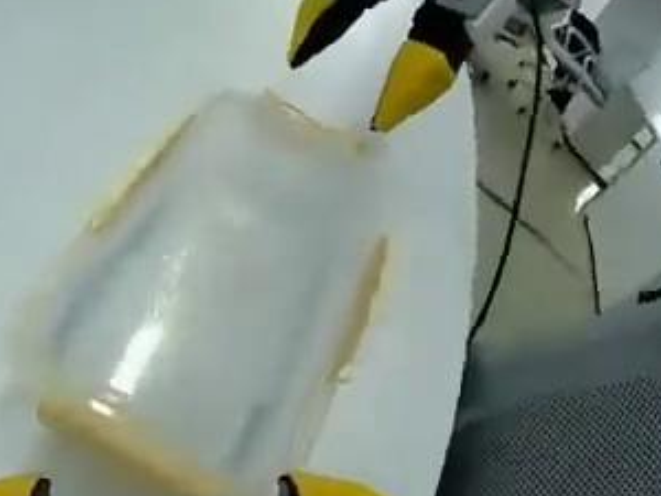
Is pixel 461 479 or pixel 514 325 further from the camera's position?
pixel 514 325

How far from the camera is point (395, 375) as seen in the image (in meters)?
0.28

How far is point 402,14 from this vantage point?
2.064 ft

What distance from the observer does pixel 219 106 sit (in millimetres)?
321

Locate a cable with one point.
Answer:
(516,201)

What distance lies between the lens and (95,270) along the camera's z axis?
0.21 meters

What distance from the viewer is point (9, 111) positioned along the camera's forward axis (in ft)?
0.75

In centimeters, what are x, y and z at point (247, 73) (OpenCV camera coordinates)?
(-6.1, -14.2, 36.1)

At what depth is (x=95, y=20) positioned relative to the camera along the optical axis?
0.31 m

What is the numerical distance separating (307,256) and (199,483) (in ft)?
0.49

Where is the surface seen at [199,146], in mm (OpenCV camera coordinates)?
(-83, -67, 291)

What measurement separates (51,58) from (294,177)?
194 mm

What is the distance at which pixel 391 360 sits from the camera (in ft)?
0.94

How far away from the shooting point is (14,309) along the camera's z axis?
0.589 feet

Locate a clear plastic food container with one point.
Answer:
(206, 296)

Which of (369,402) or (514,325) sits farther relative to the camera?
(514,325)

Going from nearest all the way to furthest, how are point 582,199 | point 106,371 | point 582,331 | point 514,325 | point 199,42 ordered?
point 106,371 < point 582,331 < point 199,42 < point 514,325 < point 582,199

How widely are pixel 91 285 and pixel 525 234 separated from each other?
2.25 meters

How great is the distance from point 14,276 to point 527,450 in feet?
1.08
